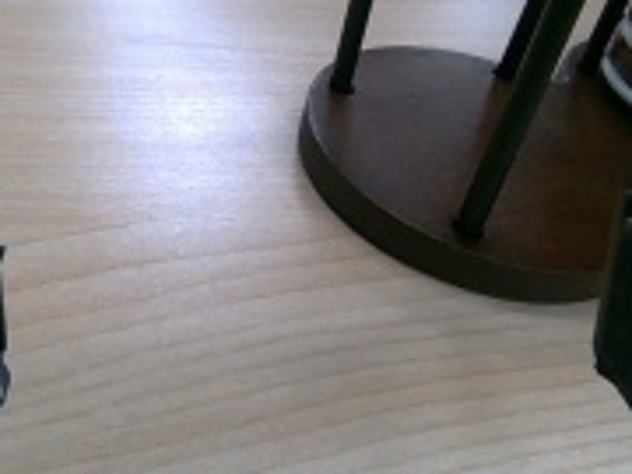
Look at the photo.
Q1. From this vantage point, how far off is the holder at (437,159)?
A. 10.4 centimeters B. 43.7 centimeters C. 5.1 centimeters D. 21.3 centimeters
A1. D.

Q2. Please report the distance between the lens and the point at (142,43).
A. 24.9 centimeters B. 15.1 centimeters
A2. A.

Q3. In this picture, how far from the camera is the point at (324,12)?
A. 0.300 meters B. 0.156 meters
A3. A.

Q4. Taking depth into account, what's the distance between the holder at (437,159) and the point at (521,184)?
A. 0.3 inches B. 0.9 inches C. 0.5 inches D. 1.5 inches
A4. B.

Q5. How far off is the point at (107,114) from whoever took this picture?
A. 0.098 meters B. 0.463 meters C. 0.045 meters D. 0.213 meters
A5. D.

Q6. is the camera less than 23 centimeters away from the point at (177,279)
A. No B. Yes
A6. B.

